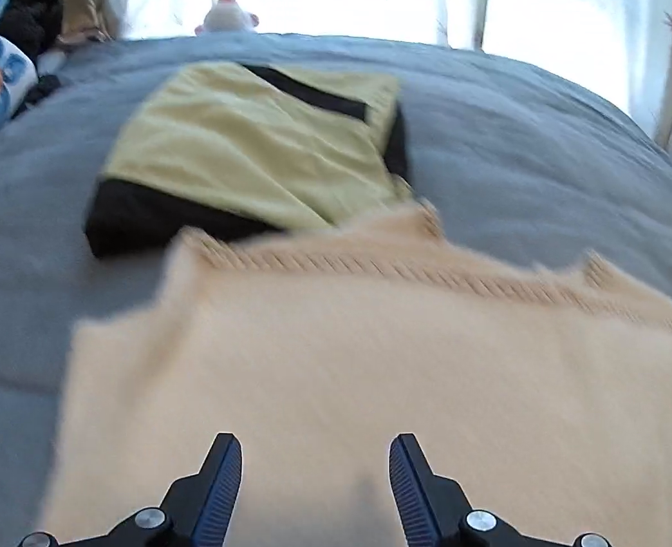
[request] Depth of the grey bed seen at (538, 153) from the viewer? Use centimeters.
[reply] 48.2cm
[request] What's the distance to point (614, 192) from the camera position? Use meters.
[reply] 0.460m
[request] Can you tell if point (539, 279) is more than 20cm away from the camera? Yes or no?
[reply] Yes
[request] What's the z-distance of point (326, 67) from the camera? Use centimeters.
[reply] 63.3cm
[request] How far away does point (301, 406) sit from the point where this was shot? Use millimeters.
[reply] 180mm
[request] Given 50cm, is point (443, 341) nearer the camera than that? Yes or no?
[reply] Yes
